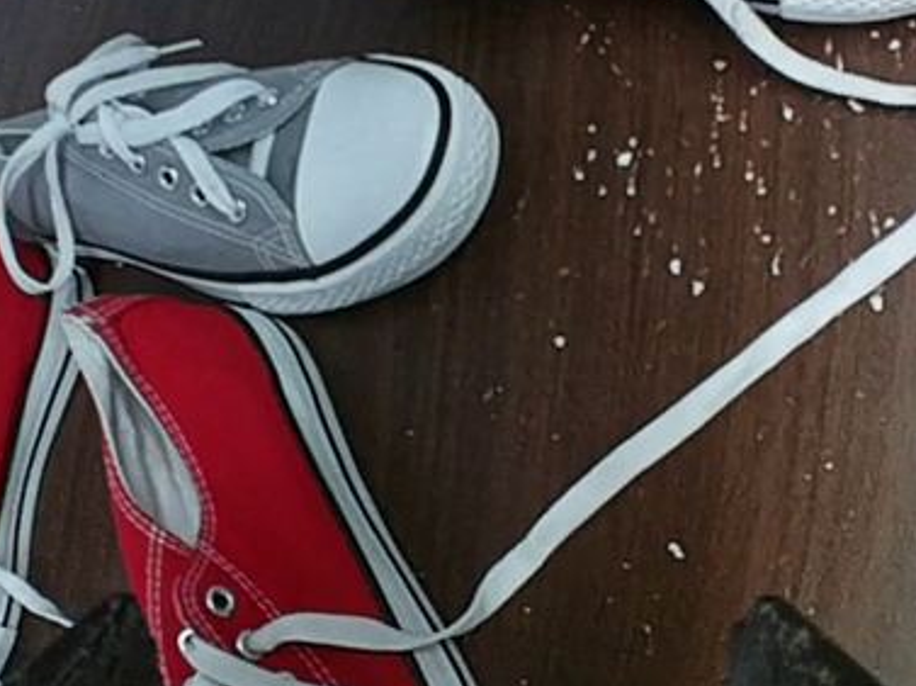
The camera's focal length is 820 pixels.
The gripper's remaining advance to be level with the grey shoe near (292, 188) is 17.8 cm.
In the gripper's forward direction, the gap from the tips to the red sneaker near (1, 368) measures 18.9 cm.
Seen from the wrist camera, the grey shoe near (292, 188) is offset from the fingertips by 4.8 cm left.
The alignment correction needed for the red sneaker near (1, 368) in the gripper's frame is 18.4 cm left and 9.4 cm down.
